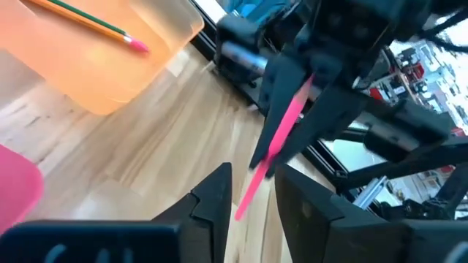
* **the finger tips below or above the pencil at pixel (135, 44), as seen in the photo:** below
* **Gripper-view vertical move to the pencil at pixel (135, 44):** up
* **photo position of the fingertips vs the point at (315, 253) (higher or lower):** higher
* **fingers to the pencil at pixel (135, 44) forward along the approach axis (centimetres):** 22.6
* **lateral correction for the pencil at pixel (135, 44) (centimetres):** left by 13.9
